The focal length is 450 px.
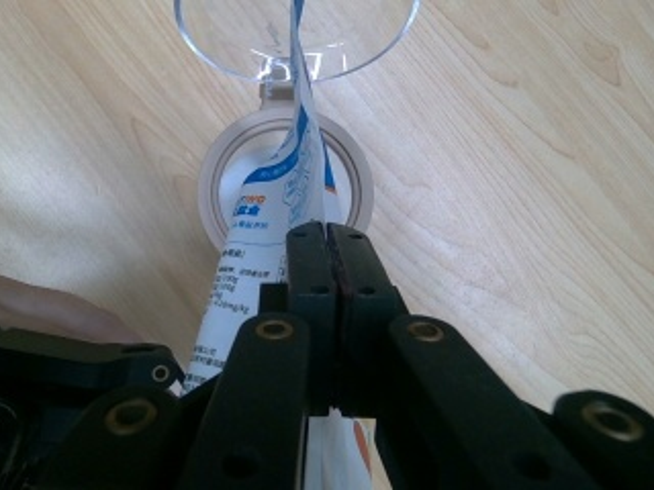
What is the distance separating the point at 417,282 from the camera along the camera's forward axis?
0.304 m

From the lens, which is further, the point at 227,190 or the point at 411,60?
the point at 411,60

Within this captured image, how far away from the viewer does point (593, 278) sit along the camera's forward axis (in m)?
0.326

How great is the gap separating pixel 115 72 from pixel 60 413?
0.788 ft

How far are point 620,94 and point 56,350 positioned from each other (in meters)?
0.381

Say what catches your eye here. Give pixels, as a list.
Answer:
- clear glass (338, 33)
- white tape ring (215, 188)

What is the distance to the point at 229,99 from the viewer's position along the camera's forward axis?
28.5 cm

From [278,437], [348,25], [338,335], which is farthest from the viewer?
[348,25]

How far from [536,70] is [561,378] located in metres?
0.215

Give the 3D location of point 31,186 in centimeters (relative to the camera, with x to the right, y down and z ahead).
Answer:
(-18.6, -3.7, 26.2)

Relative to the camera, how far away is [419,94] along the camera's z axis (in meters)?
0.308

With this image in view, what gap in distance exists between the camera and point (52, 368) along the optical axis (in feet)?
0.333

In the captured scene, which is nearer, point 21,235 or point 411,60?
point 21,235

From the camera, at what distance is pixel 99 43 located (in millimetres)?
272

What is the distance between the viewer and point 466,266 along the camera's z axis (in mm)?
310

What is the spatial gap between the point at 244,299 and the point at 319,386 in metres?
0.062

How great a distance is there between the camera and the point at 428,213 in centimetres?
30.6

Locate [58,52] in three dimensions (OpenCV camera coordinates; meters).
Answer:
(-0.172, -0.124, 0.267)
